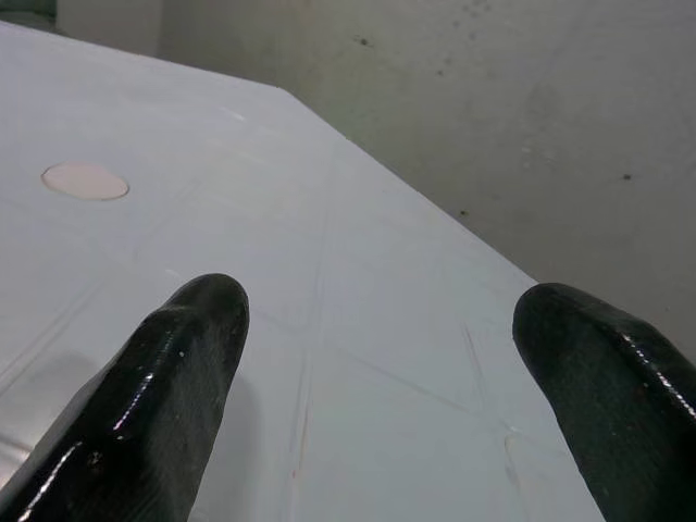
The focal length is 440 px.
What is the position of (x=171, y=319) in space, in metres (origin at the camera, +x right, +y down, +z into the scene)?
(-0.031, 0.010, 0.075)

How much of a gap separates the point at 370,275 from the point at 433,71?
25.12 inches

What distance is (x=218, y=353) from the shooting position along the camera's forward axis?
83 millimetres

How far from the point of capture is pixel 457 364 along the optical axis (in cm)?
27.3

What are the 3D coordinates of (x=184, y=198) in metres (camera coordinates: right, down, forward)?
(-0.125, -0.045, 0.328)

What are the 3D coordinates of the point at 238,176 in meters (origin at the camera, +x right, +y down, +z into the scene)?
(-0.102, -0.074, 0.398)

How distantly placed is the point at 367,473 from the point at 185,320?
138 millimetres

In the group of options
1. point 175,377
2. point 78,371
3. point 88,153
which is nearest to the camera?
point 175,377

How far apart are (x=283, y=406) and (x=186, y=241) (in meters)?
0.135

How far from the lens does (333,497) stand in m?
0.168

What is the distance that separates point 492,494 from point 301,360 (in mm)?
107

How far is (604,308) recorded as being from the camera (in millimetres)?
81

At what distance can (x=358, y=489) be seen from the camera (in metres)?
0.175

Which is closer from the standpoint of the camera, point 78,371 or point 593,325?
point 593,325

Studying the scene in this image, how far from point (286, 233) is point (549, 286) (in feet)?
0.859

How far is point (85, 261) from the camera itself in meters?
0.233

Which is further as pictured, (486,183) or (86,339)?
(486,183)

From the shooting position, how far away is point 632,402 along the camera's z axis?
2.65 inches

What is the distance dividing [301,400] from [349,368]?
39mm

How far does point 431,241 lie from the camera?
0.430 metres

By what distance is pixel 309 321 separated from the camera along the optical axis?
0.840ft

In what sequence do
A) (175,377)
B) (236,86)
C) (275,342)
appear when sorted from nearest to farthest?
(175,377)
(275,342)
(236,86)
